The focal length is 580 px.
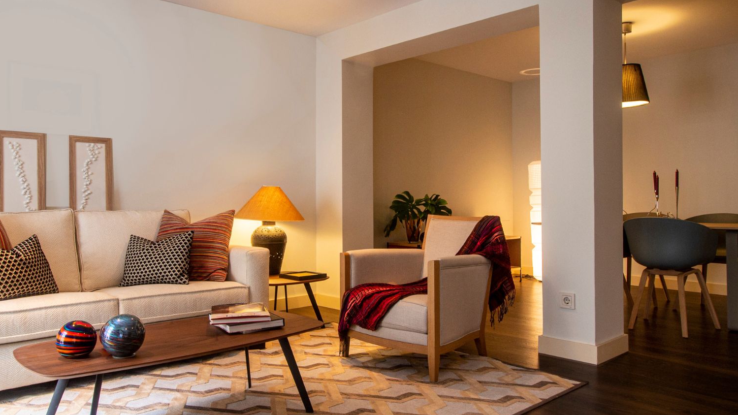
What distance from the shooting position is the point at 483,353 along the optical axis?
346cm

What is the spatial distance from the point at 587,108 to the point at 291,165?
2620 millimetres

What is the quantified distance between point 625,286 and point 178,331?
13.7ft

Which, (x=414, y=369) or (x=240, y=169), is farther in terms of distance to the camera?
(x=240, y=169)

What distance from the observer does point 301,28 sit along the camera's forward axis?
5007 millimetres

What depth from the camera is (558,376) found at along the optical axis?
3.12m

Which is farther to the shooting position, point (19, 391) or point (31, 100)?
point (31, 100)

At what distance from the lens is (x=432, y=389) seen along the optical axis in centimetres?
287

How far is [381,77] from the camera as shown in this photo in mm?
5898

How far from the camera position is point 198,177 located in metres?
4.50

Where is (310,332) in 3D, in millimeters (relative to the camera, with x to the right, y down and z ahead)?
(-432, 920, 4304)

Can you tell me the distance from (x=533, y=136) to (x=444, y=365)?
16.4ft

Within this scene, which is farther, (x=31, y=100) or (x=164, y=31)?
(x=164, y=31)

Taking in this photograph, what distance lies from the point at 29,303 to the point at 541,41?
325cm

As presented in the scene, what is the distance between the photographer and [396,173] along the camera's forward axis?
241 inches

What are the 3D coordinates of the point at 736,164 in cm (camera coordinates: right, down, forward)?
(373, -44, 597)

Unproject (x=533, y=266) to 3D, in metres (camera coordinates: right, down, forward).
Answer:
(1.94, 0.69, 6.90)

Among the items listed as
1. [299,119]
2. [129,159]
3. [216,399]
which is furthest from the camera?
[299,119]

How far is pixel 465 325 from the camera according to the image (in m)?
3.25

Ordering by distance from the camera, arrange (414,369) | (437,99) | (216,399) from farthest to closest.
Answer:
1. (437,99)
2. (414,369)
3. (216,399)

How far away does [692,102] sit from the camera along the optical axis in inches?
246

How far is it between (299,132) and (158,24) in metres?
1.49

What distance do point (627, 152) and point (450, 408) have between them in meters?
5.12
